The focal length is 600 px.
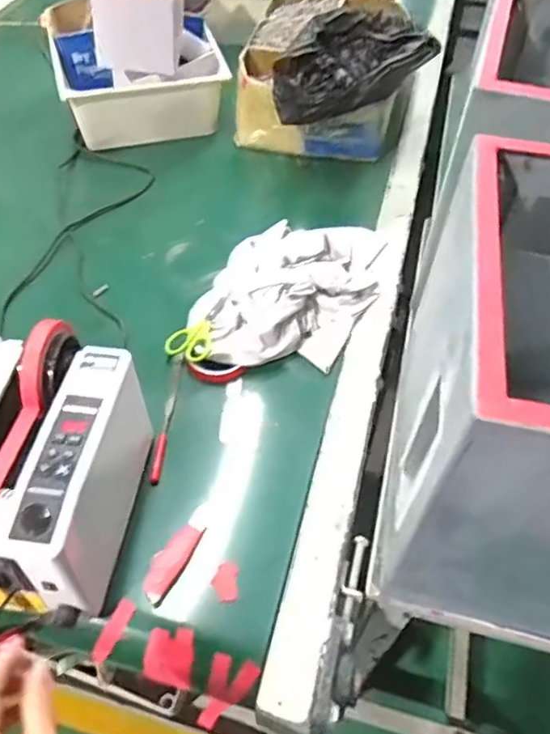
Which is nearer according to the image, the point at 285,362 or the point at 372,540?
the point at 372,540

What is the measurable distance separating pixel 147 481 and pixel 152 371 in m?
0.160

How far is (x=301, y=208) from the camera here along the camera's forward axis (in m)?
0.963

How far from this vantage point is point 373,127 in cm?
99.4

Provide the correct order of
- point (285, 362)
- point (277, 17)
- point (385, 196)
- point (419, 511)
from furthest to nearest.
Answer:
point (277, 17)
point (385, 196)
point (285, 362)
point (419, 511)

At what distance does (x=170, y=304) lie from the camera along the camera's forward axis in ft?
2.661

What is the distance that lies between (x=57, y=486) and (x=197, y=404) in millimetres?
256

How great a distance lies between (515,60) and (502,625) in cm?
72.0

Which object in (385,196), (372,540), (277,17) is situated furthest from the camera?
(277,17)

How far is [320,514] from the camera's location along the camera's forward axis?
0.626m

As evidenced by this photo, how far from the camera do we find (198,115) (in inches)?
41.75

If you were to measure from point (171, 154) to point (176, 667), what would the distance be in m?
0.843

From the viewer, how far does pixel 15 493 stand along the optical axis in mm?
490

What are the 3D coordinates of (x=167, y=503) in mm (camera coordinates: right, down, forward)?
(-115, 147, 650)

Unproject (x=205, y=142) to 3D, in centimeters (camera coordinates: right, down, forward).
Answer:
(-12.6, -40.9, 108.5)

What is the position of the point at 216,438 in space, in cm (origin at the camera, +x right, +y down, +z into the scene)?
(-6.8, 8.2, 70.0)

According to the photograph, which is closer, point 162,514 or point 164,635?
point 164,635

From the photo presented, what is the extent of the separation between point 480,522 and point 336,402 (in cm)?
29.2

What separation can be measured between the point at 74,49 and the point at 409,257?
0.723 metres

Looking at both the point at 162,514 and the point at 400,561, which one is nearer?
the point at 400,561

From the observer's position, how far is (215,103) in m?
1.064

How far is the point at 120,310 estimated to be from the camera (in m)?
0.813

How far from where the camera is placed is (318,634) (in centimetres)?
55.4
